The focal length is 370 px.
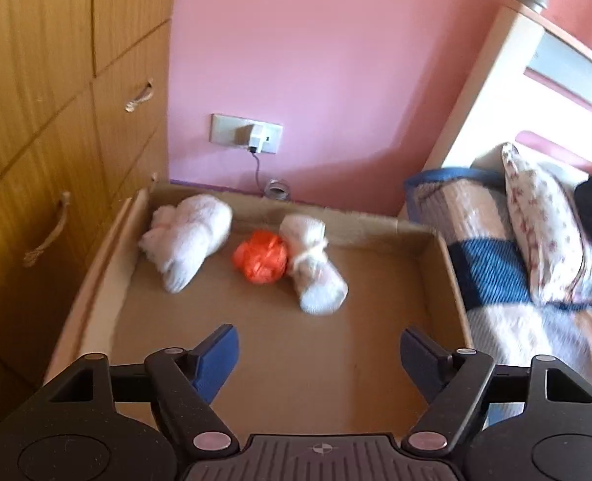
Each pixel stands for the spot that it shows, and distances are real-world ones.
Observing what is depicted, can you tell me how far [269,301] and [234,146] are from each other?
0.637 metres

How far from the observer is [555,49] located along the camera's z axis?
21.51 inches

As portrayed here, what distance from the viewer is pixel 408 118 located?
818mm

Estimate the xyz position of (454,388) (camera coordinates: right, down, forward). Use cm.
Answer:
(3.7, 3.5, 7.6)

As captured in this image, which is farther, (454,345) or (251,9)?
(251,9)

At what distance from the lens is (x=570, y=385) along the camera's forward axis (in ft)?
0.218

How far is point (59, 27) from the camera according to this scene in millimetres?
291

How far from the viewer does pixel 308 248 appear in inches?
13.57

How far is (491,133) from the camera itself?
72.3cm

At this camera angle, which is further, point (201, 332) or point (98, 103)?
point (98, 103)

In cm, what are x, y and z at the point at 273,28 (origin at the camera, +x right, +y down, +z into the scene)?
(-5.3, -43.9, 67.1)

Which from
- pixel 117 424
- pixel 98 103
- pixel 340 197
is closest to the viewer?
pixel 117 424

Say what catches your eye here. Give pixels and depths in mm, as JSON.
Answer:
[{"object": "pink wall", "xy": [348, 41], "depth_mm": 686}, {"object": "pale headboard", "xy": [543, 80], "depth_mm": 619}, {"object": "socket", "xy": [245, 131], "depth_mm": 860}, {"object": "bed", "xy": [509, 261], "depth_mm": 641}, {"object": "cardboard box", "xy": [440, 270], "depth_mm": 358}, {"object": "wooden wardrobe", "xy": [30, 90], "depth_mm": 284}]

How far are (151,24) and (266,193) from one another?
489 mm

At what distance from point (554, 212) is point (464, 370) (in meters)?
0.770

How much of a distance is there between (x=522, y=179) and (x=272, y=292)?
26.69 inches

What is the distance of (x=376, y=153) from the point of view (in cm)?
90.0

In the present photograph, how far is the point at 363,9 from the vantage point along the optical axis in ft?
2.066
